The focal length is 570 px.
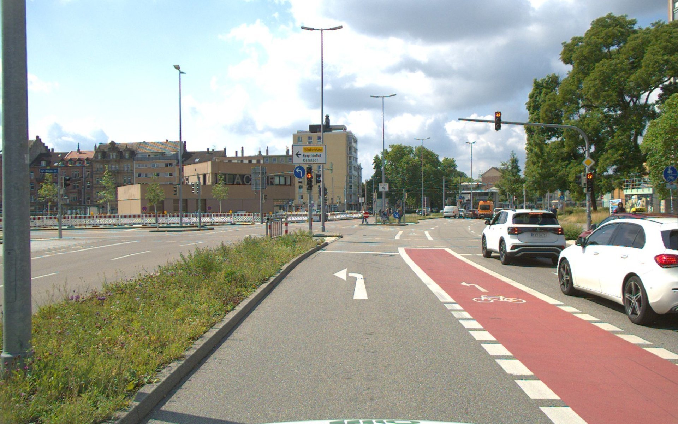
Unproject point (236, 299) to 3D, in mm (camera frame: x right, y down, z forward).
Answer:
(-1664, 1329, 8750)

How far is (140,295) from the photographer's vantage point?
8.12 meters

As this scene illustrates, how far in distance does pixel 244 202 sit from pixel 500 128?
54.1 metres

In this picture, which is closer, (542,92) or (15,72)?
(15,72)

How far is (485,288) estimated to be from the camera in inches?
444

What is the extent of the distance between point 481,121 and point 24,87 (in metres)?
24.7

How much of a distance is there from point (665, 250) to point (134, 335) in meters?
6.75

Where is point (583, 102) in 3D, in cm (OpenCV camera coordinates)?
(2878, -1214, 6872)

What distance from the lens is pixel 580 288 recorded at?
408 inches

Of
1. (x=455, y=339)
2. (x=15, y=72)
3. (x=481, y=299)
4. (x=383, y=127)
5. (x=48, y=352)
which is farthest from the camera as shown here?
(x=383, y=127)

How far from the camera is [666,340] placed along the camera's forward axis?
6879 millimetres

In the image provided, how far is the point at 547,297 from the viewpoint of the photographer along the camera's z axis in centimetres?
1018

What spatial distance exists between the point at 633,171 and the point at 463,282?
4771cm

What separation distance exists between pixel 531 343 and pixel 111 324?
4741 mm

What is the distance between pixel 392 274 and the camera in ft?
44.0

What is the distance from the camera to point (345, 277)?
1275 cm

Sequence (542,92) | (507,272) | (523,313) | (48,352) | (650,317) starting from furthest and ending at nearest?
(542,92) → (507,272) → (523,313) → (650,317) → (48,352)

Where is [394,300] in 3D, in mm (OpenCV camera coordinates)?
(848, 1487, 9681)

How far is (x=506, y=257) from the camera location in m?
16.4

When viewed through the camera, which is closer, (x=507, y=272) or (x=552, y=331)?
(x=552, y=331)

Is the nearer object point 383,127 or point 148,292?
point 148,292

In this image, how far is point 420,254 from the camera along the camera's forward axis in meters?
19.7

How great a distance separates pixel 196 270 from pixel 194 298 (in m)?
1.96
